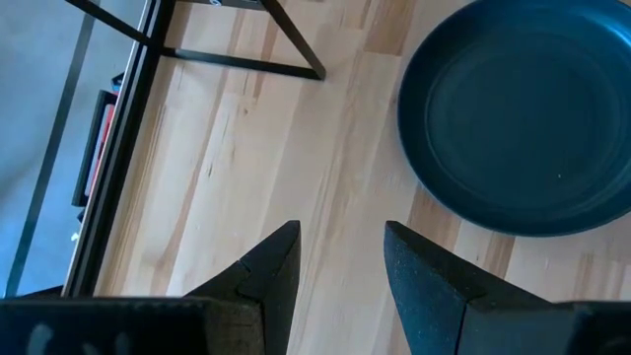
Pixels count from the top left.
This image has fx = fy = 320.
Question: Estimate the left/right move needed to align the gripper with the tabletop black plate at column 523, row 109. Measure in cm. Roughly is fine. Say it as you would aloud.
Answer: Right sixteen centimetres

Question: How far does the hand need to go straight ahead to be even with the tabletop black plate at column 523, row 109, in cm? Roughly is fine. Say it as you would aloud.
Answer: Eighteen centimetres

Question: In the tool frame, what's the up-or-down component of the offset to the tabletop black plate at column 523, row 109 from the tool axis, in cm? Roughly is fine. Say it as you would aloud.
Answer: Up two centimetres

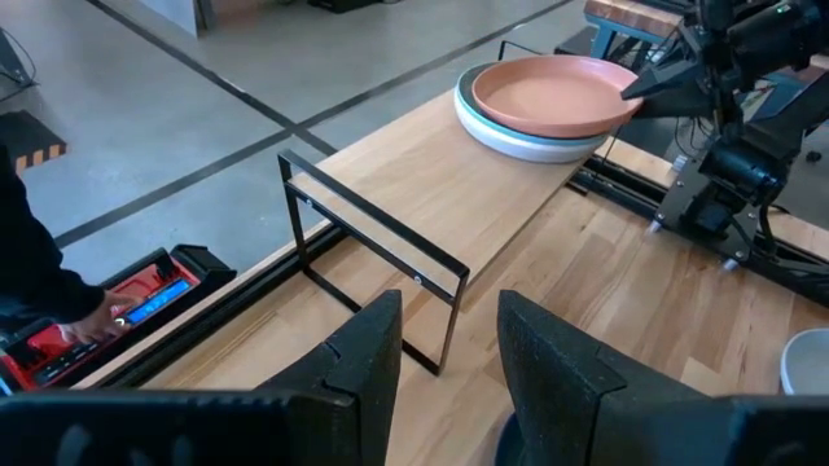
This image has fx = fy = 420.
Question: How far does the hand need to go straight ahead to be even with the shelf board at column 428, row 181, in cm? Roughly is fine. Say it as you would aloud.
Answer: Thirty-one centimetres

